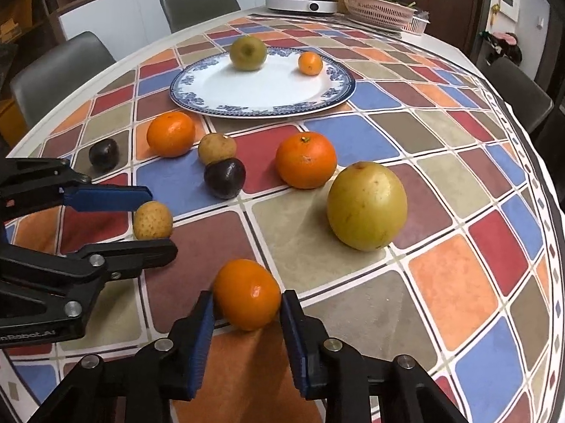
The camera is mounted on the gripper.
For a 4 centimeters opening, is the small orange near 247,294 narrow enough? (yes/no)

Yes

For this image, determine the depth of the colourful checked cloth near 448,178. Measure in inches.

6.6 inches

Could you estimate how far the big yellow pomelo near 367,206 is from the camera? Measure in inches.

4.4 inches

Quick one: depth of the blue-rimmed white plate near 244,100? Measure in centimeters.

23.5 centimeters

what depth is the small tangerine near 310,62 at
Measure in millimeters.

248 millimeters

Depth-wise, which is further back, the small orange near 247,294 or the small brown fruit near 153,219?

The small brown fruit

